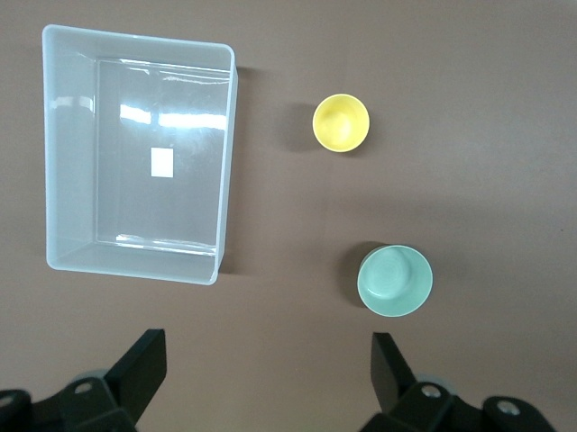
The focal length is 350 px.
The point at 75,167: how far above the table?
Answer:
Around 4.2 cm.
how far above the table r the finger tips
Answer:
Around 41.9 cm.
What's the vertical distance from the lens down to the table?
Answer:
Around 57.0 cm.
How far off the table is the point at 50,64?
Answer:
Around 9.2 cm.
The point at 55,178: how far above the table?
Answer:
Around 8.7 cm.
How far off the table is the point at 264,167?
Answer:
Around 0.0 cm.
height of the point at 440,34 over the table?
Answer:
Around 0.0 cm.
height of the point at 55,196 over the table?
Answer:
Around 8.8 cm.
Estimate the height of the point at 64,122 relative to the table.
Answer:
Around 6.6 cm.
